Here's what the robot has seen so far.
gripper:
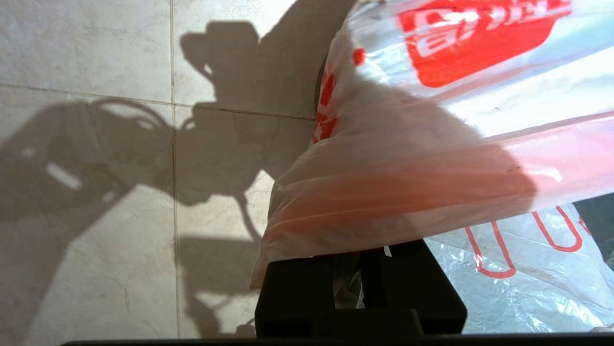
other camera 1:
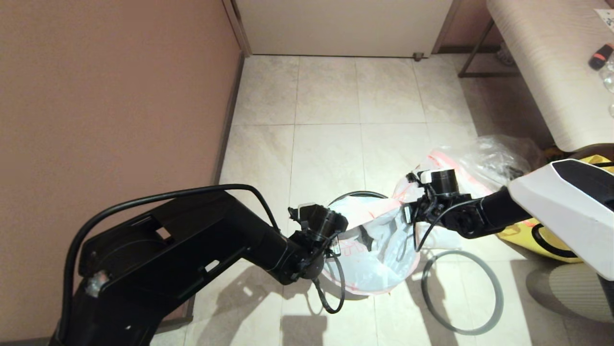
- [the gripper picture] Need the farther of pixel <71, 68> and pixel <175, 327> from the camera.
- pixel <175, 327>
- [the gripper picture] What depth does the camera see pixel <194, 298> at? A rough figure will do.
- 43cm
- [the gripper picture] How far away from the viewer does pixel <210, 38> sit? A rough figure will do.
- 33cm
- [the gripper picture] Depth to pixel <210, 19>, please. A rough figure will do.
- 32cm
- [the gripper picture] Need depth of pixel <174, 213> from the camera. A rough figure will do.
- 39cm
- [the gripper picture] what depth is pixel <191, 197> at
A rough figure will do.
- 38cm
